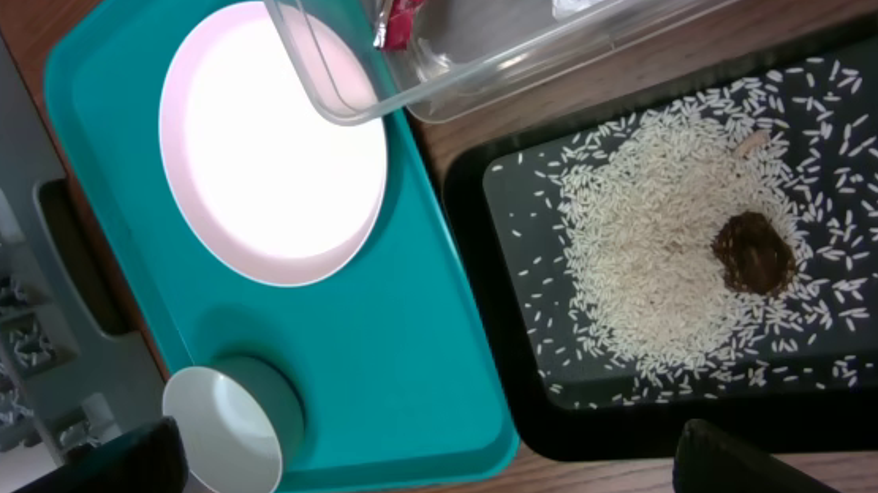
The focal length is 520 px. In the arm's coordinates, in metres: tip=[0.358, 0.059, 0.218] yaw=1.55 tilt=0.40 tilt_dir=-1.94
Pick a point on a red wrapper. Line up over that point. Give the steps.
Red wrapper: at (402, 21)
Going straight down, the gripper lands at: (575, 215)
Error right in the picture ≈ -0.089 m
Error up in the picture ≈ 0.101 m
Picture right, in the arm's axes = (cos(yaw), sin(yaw)) = (cos(1.55), sin(1.55)) = (0.021, 1.000)
Picture up, in the arm's axes = (-sin(yaw), cos(yaw)) = (-1.000, 0.021)
Move = error right · picture right + error up · picture up = -0.089 · (0.021, 1.000) + 0.101 · (-1.000, 0.021) = (-0.103, -0.087) m
Goal = tip + move = (0.358, 0.059) + (-0.103, -0.087) = (0.255, -0.028) m
Distance to move = √((-0.103)² + (-0.087)²) = 0.135 m
Lined up to begin with (within 0.02 m)? 0.135 ≥ 0.02, so no
